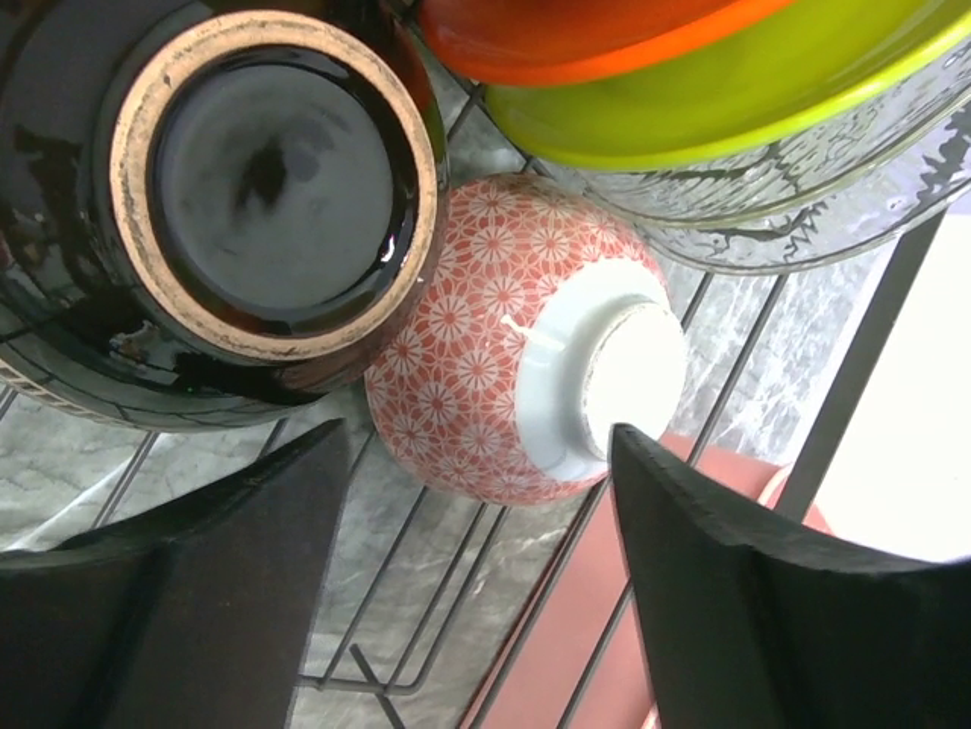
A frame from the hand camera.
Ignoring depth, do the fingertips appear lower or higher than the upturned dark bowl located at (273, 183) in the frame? Lower.
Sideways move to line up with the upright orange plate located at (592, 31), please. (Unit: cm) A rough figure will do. Right: 2 cm.
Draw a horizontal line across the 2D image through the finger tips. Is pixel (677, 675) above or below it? Below.
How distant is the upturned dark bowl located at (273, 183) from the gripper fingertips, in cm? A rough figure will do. 8 cm.
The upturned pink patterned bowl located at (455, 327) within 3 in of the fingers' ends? Yes.
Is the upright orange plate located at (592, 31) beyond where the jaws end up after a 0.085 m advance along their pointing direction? No.
